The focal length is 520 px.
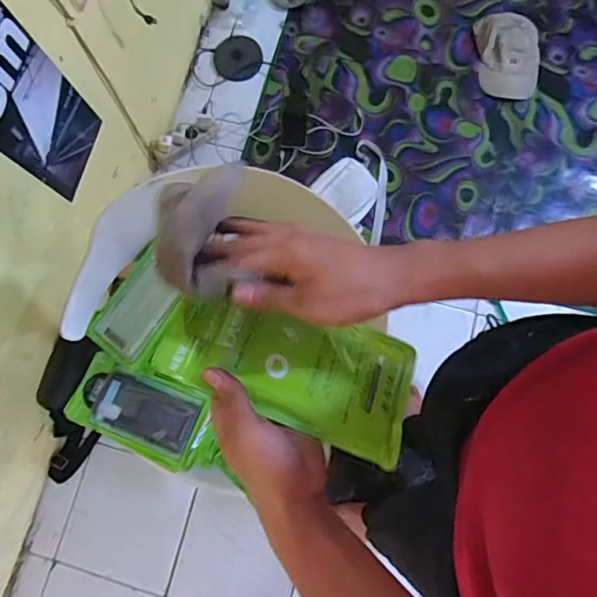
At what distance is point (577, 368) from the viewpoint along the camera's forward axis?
0.375 metres

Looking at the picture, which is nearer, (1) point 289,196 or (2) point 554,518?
(2) point 554,518

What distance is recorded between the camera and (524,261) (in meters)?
0.359

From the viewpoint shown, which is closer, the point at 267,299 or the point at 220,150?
the point at 267,299

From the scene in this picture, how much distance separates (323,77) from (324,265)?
1299 millimetres

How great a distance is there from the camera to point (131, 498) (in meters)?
1.379

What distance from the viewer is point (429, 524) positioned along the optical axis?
69.0 centimetres

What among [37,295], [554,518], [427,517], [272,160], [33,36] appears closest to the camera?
[554,518]

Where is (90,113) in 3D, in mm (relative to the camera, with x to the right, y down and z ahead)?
(-445, -395, 1079)

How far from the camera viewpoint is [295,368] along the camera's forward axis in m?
0.425

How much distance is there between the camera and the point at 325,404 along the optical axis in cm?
42.2

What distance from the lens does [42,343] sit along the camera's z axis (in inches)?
45.35

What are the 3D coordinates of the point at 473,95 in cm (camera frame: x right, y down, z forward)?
(51.6, -59.9, 150.1)

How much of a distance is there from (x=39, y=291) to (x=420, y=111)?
1.124m

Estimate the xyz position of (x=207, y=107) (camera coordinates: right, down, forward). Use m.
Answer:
(-0.245, -0.515, 1.364)

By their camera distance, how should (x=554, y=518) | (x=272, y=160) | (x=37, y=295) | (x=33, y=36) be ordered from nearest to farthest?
(x=554, y=518)
(x=33, y=36)
(x=37, y=295)
(x=272, y=160)

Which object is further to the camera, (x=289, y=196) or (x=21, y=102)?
(x=21, y=102)

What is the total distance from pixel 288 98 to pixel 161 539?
1.251 m

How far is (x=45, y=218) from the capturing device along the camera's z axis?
1.051 m

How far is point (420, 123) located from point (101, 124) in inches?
34.56

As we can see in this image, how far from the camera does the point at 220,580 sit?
4.381 feet

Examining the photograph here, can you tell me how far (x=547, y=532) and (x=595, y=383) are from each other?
0.326 feet

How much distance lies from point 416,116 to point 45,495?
56.80 inches
